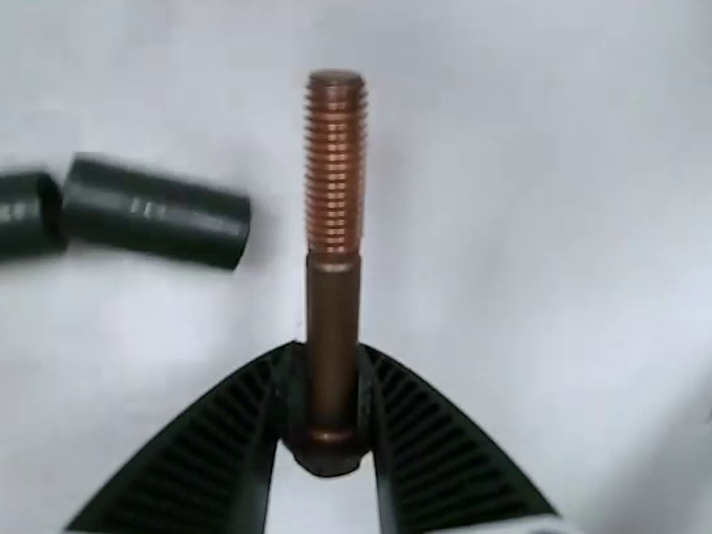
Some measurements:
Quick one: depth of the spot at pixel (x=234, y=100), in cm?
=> 12.8
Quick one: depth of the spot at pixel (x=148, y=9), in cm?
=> 11.6
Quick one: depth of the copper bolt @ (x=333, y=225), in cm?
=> 10.5
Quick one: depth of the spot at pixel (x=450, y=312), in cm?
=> 17.1
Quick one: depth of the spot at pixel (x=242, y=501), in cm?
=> 8.8
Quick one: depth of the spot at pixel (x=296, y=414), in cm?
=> 12.0
